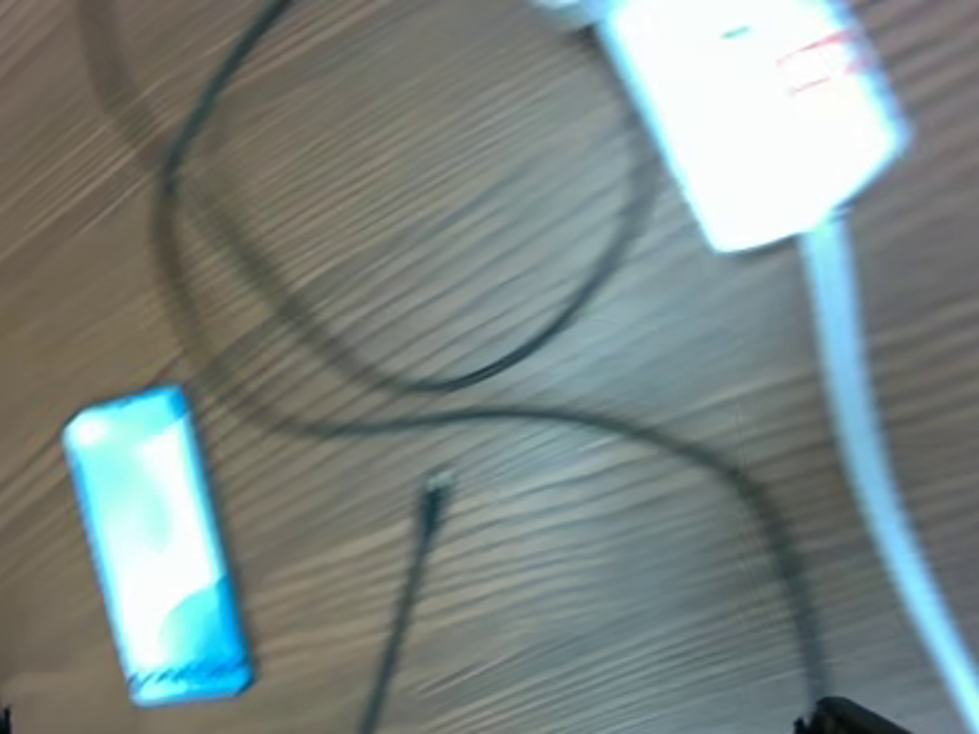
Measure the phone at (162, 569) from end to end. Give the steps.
Physical span ≈ 15.8 cm
Endpoints: (120, 400), (195, 697)
Span in the image = √((195 − 120)² + (697 − 400)²) = 306 px
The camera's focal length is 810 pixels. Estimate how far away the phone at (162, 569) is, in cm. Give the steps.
Distance = focal length × physical span ÷ span in the image = 810 × 15.8 ÷ 306 = 41.8 cm
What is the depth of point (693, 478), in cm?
32.6
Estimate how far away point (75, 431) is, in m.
0.42
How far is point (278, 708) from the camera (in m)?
0.41
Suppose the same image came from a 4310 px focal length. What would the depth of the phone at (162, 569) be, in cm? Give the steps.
Distance = focal length × physical span ÷ span in the image = 4310 × 15.8 ÷ 306 = 222.5 cm
